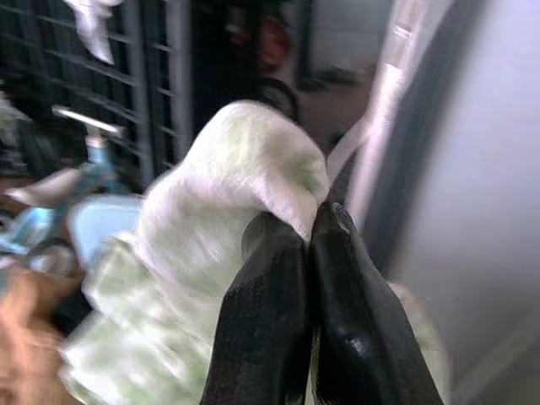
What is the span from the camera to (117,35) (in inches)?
43.19

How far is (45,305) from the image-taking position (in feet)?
0.941

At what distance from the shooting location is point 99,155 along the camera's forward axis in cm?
125.0

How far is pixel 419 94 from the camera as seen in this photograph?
614mm

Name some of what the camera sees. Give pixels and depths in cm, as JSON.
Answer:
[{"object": "pale green cloth", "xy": [228, 169], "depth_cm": 8.2}]

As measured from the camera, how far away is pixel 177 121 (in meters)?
1.102

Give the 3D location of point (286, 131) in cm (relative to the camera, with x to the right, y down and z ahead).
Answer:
(0.4, -1.7, 8.4)

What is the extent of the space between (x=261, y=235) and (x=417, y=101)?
2.095ft

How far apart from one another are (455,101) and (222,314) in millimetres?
686

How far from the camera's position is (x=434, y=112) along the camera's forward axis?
0.618m

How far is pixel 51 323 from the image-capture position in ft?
0.912

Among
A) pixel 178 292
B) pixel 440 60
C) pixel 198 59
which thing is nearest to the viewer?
pixel 178 292

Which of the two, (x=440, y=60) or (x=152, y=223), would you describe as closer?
(x=152, y=223)

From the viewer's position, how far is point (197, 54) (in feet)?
3.198

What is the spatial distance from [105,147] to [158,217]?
128.1cm

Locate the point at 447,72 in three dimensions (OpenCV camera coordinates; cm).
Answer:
(30.3, -21.5, 57.9)

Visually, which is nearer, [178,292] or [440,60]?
[178,292]
